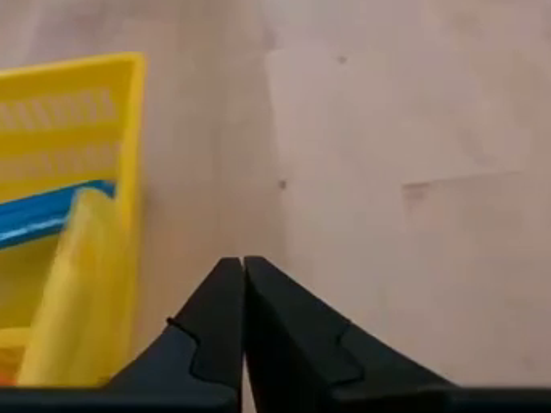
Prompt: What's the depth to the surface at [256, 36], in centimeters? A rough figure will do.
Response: Its depth is about 28 centimeters.

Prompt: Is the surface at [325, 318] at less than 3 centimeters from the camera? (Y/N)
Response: N

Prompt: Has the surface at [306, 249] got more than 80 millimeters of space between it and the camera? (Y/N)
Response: Y

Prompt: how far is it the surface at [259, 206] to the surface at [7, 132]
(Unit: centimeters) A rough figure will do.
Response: Around 11 centimeters, point to point.

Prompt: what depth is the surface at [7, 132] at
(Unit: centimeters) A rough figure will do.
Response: Close to 20 centimeters.

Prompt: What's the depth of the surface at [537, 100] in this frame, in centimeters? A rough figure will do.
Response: The surface at [537, 100] sits about 24 centimeters away.

